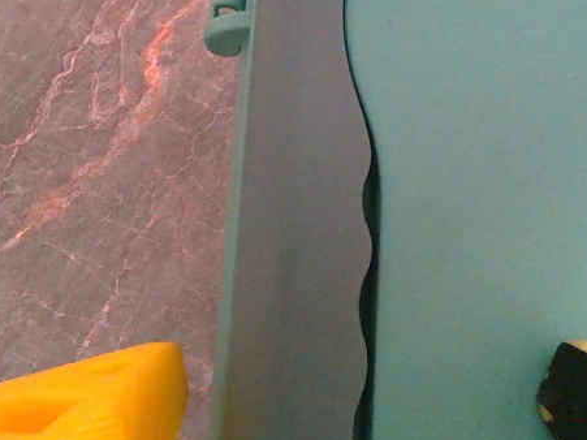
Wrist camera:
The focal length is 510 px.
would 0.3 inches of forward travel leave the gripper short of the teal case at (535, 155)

yes

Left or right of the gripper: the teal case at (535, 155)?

To grasp the teal case at (535, 155), the jaws have to slide right.

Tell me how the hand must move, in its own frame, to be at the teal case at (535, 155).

Measured from the fingertips in the tool frame, the teal case at (535, 155) lies 1.2 inches to the right, 1.4 inches up and 0.7 inches forward.

